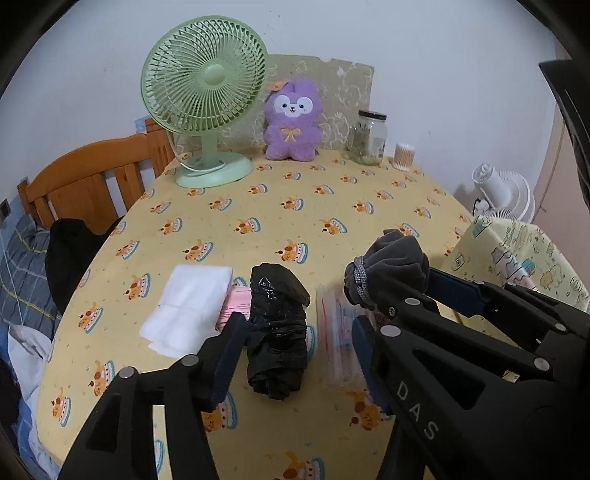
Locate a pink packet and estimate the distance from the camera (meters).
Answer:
[238,305], 0.197 meters

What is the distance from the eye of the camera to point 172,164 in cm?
49.6

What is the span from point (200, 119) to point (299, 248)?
0.256m

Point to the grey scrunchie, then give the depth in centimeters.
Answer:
(391, 270), 12.0 centimeters

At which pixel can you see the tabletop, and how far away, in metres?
(295, 222), 0.313 metres

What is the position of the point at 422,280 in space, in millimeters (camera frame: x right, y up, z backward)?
(72, -13, -116)

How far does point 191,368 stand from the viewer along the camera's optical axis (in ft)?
0.212

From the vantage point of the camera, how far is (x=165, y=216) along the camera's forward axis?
31.3 centimetres

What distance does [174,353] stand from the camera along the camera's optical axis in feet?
0.480

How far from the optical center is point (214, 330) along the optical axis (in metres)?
0.159

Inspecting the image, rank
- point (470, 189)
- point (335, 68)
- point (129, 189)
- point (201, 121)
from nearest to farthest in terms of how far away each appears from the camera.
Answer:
point (201, 121) → point (335, 68) → point (129, 189) → point (470, 189)

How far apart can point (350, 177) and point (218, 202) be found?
275 mm

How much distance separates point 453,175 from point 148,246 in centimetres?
93.3

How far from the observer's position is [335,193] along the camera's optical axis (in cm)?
38.7

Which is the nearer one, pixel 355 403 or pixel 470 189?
pixel 355 403

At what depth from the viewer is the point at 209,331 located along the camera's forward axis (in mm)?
154

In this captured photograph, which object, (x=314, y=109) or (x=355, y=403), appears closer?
(x=355, y=403)

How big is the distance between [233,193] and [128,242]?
0.642ft

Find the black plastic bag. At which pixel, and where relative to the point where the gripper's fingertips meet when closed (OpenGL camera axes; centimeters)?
(277,332), offset (-1.3, -1.5, -1.3)

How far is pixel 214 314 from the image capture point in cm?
16.5

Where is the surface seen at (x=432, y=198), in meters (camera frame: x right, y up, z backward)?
(0.289, 0.126, -0.413)
